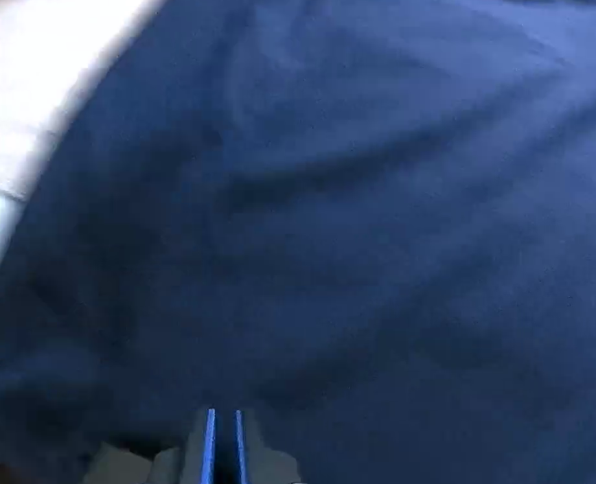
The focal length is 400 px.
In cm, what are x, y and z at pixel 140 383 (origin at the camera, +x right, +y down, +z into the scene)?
(-5.6, 5.0, 13.0)

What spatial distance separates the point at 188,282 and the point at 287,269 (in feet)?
0.12

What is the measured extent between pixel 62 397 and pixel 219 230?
0.09m

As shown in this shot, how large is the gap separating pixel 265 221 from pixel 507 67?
15.9 cm

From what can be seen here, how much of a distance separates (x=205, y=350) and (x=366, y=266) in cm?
6.3

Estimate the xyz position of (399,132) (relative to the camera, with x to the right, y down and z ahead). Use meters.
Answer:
(0.043, -0.047, 0.163)

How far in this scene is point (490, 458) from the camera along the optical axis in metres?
0.11

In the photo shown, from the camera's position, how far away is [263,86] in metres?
0.18

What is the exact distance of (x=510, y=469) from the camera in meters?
0.11

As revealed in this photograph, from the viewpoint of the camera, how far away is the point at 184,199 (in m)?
0.16

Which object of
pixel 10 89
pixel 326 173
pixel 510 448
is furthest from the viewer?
pixel 10 89

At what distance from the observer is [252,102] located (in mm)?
178

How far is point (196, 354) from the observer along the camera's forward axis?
0.13 metres

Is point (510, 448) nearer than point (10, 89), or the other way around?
point (510, 448)

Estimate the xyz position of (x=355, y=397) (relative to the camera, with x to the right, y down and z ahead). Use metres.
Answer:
(0.020, 0.050, 0.124)

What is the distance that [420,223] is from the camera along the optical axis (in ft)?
0.48

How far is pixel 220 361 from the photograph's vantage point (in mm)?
130

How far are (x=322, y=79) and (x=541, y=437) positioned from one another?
0.17 metres

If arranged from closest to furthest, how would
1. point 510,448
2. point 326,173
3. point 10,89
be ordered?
1. point 510,448
2. point 326,173
3. point 10,89

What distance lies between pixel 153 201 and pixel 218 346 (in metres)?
0.07

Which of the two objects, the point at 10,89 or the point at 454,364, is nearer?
the point at 454,364

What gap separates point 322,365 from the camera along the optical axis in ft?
0.42
